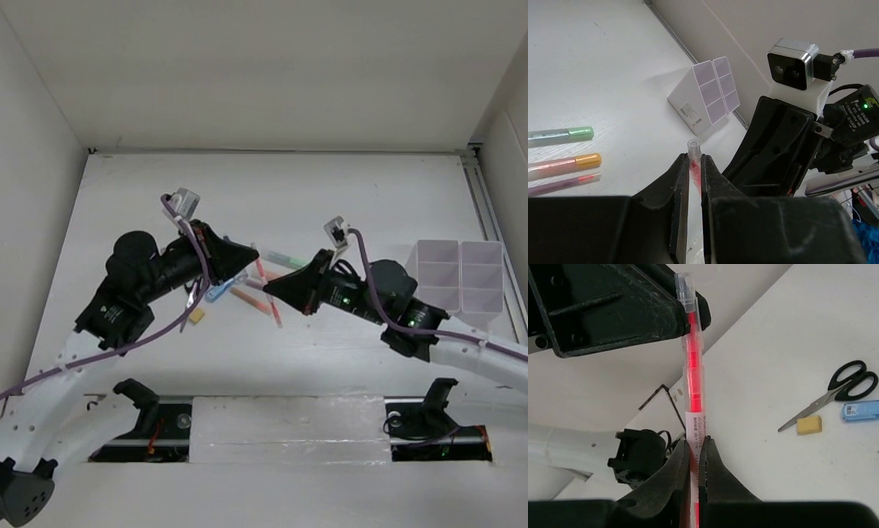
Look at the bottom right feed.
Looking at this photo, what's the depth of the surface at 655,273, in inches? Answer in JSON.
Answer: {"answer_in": 5.5}
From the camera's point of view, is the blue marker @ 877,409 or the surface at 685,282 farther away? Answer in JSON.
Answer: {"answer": "blue marker @ 877,409"}
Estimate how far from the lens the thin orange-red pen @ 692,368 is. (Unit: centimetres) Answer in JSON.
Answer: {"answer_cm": 12.9}
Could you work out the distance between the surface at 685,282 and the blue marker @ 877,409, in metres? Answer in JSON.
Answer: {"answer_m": 0.327}
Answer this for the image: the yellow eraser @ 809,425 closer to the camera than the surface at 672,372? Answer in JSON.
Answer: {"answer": true}
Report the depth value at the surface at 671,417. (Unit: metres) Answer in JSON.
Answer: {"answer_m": 0.670}
